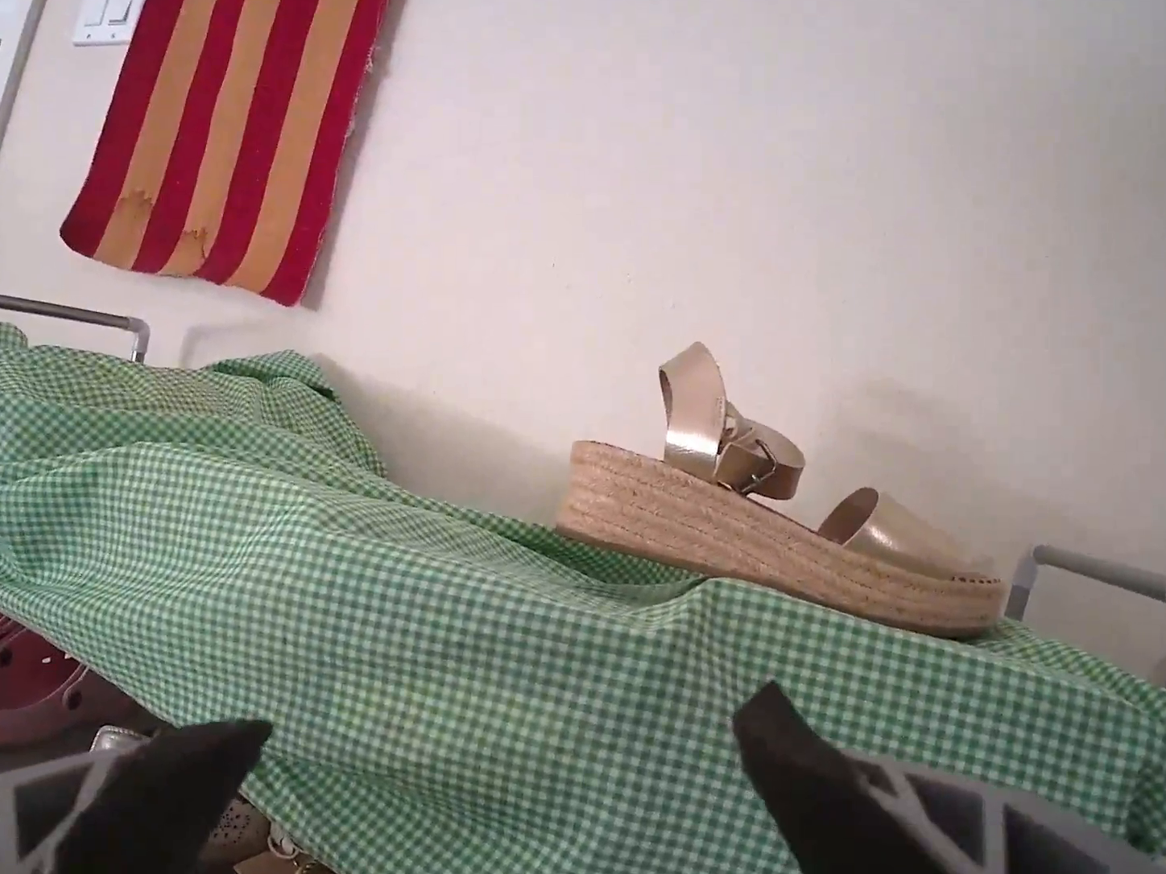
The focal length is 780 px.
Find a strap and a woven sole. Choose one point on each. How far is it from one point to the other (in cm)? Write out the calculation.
Strap: pixel (711, 439), depth ≈ 40.0 cm
Woven sole: pixel (639, 505), depth ≈ 41.9 cm
Gap in the image plane ≈ 4.8 cm
Depth gap = 41.9 - 40.0 = 1.9 cm
Straight-line distance = √(gap in the image plane² + depth gap²) = √(4.8² + 1.9²) = 5.2 cm
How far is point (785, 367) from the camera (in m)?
0.628
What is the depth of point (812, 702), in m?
0.317
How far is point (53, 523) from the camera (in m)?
0.452
